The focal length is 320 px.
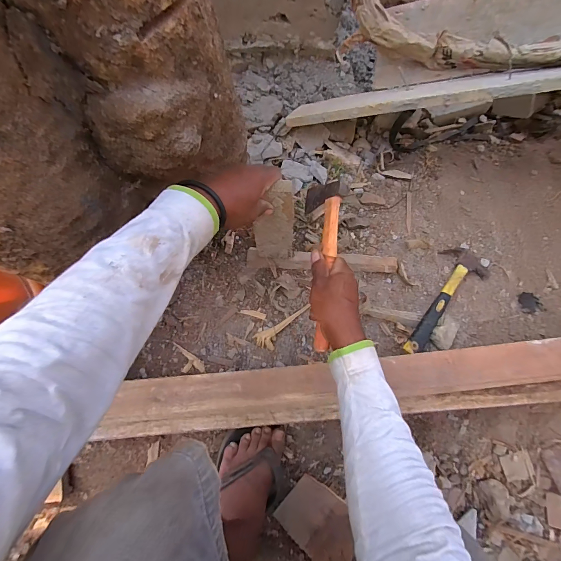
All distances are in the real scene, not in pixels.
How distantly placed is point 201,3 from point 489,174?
73.5 cm

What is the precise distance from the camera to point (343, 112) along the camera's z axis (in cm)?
63.2

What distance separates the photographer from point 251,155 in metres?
0.695

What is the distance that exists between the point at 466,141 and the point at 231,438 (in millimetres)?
931

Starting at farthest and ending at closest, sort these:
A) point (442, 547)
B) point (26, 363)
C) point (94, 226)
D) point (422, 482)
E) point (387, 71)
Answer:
point (387, 71), point (94, 226), point (422, 482), point (442, 547), point (26, 363)

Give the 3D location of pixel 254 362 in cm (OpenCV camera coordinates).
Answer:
(-4.9, 16.1, 64.8)

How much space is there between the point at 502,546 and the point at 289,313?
0.594 m

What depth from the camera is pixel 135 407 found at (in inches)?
21.31

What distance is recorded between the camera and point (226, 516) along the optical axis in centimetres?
57.8

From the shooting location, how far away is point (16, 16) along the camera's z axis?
0.237 meters

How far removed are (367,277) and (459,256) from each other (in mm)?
204

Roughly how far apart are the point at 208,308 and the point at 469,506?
0.649 metres

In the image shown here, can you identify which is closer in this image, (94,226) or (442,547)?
(442,547)

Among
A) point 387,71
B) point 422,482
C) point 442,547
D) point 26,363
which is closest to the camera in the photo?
point 26,363

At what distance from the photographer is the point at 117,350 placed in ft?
0.917

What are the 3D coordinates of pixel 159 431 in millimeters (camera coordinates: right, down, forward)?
(-205, 258, 578)

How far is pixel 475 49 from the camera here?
23.63 inches

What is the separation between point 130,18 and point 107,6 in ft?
0.055

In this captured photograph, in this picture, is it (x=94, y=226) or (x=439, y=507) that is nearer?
(x=439, y=507)

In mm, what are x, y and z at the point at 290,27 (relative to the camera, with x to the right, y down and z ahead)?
(24, -571, 689)

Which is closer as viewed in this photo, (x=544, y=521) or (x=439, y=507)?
(x=439, y=507)

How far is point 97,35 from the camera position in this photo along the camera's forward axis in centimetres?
26.3

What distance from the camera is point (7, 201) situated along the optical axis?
0.305 m
